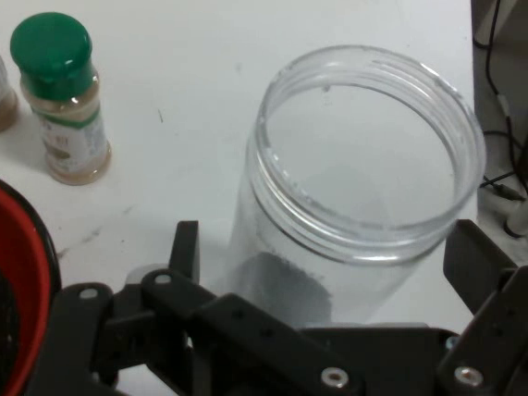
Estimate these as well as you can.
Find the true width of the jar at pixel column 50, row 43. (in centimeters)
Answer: 3 cm wide.
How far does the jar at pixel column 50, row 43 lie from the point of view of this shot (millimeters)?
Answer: Roughly 258 mm.
